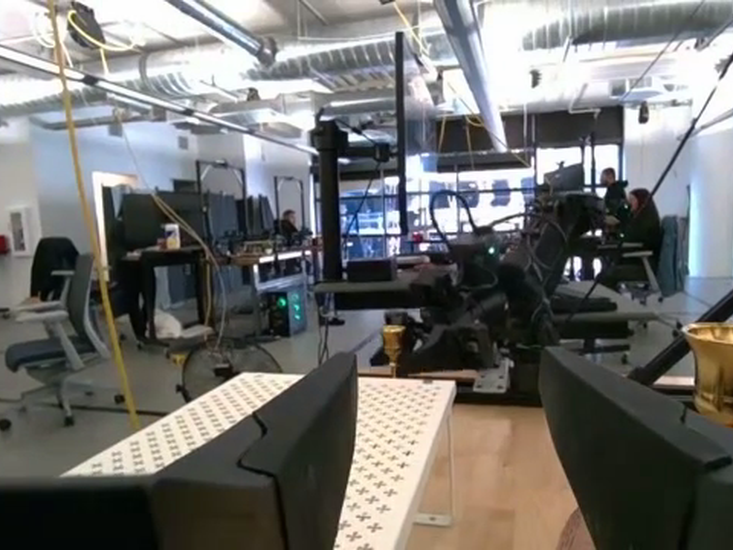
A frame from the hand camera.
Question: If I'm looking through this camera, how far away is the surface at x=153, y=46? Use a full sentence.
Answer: The surface at x=153, y=46 has a depth from the camera of 4635 millimetres.

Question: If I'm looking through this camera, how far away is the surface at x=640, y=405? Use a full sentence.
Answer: The surface at x=640, y=405 has a depth from the camera of 71 millimetres.

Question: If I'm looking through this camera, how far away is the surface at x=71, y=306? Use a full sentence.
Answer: The surface at x=71, y=306 has a depth from the camera of 3494 millimetres.

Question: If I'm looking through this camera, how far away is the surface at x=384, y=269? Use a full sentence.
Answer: The surface at x=384, y=269 has a depth from the camera of 1218 millimetres.

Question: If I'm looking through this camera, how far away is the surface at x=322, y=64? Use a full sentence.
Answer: The surface at x=322, y=64 has a depth from the camera of 4408 millimetres.

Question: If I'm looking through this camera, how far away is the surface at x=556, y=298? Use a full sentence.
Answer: The surface at x=556, y=298 has a depth from the camera of 1111 millimetres.

